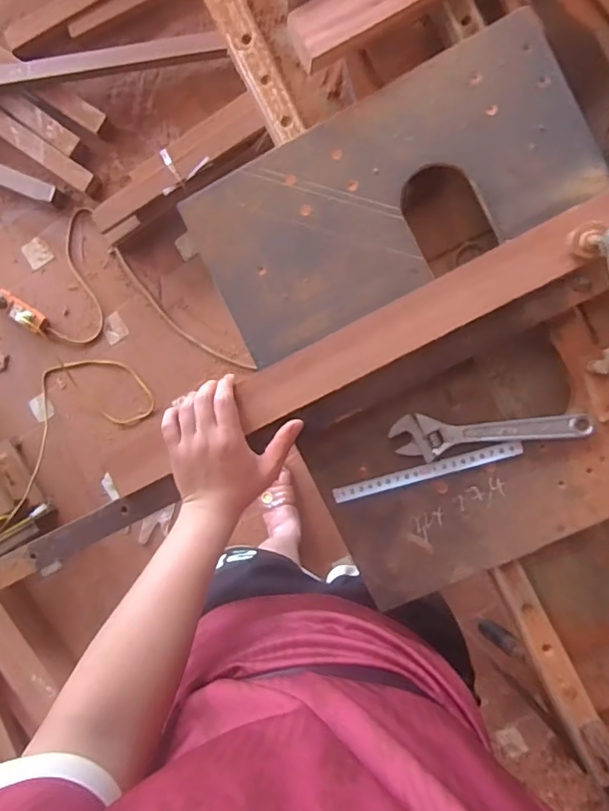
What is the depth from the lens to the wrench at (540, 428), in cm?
55.0
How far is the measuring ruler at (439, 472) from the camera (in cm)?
56.5
